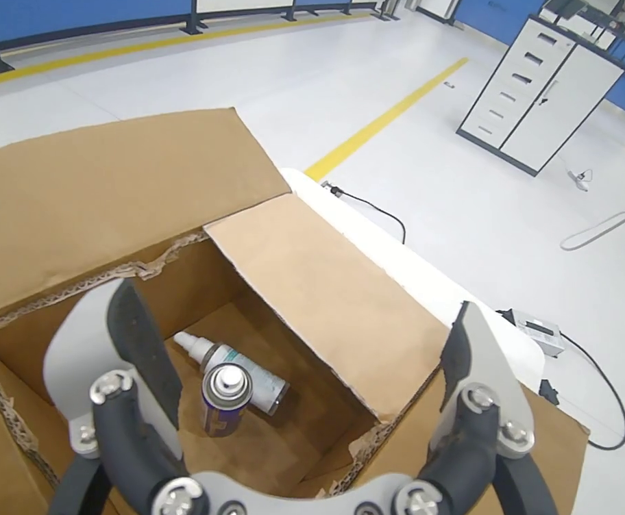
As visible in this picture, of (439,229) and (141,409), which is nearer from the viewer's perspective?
(141,409)

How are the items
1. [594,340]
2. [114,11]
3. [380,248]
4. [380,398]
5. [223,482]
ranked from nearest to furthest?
[223,482] → [380,398] → [380,248] → [594,340] → [114,11]

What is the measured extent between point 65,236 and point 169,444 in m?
0.23

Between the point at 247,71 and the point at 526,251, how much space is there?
6.948 feet

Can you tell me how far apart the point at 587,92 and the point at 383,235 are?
99.72 inches

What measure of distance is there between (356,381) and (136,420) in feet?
0.67

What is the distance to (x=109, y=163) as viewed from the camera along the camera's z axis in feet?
0.93

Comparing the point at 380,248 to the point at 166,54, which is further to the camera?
the point at 166,54

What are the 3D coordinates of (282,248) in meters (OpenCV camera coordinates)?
(-0.028, -0.008, 0.319)

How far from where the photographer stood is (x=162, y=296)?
322mm

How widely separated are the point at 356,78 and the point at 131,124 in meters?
2.88

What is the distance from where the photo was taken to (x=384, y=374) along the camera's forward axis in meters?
0.26

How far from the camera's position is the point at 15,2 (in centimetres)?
159.9

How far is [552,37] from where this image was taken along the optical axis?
83.70 inches

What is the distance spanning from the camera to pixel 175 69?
2.08 metres

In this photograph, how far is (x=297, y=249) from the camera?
0.32 m

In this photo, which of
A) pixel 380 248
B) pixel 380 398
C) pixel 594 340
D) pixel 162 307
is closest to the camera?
pixel 380 398

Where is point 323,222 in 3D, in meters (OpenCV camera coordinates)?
(0.012, -0.037, 0.358)

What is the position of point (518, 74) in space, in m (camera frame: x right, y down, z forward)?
(1.416, -1.260, 2.344)

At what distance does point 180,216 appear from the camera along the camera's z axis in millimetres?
296

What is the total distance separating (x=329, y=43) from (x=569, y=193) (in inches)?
94.56

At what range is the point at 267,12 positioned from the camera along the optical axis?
10.077 ft

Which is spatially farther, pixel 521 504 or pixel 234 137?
pixel 234 137
